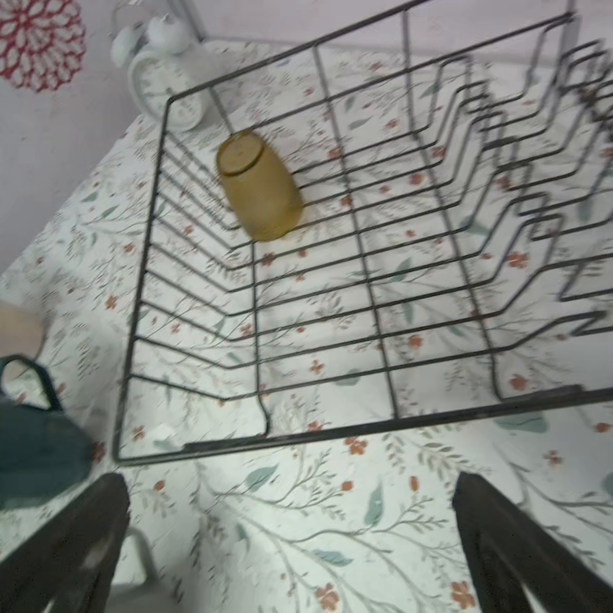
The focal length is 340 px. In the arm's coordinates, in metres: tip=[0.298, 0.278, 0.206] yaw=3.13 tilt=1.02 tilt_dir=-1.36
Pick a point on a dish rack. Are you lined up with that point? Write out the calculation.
Dish rack: pixel (533, 254)
Where the gripper would land, going straight down: (378, 506)
Error right in the image ≈ 0.150 m
Error up in the image ≈ 0.176 m
Image right, in the arm's axes = (cos(yaw), sin(yaw)) = (cos(3.13), sin(3.13)) = (-1.000, 0.012)
Image up, in the arm's axes = (-sin(yaw), cos(yaw)) = (-0.012, -1.000)
Move = error right × image right + error up × image up = 0.150 × (-1.000, 0.012) + 0.176 × (-0.012, -1.000) = (-0.152, -0.174) m
New position = tip + move = (0.298, 0.278) + (-0.152, -0.174) = (0.146, 0.104) m
Distance to move = √((-0.152)² + (-0.174)²) = 0.231 m
Lined up (within 0.02 m)? 0.231 ≥ 0.02, so no
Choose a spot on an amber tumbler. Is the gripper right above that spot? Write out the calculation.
Amber tumbler: pixel (257, 180)
Where the gripper would land, going straight down: (378, 506)
Error right in the image ≈ -0.069 m
Error up in the image ≈ 0.236 m
Image right, in the arm's axes = (cos(yaw), sin(yaw)) = (cos(3.13), sin(3.13)) = (-1.000, 0.012)
Image up, in the arm's axes = (-sin(yaw), cos(yaw)) = (-0.012, -1.000)
Move = error right × image right + error up × image up = -0.069 × (-1.000, 0.012) + 0.236 × (-0.012, -1.000) = (0.066, -0.237) m
New position = tip + move = (0.298, 0.278) + (0.066, -0.237) = (0.364, 0.041) m
Distance to move = √(0.066² + (-0.237)²) = 0.246 m
Lined up (within 0.02 m)? 0.246 ≥ 0.02, so no
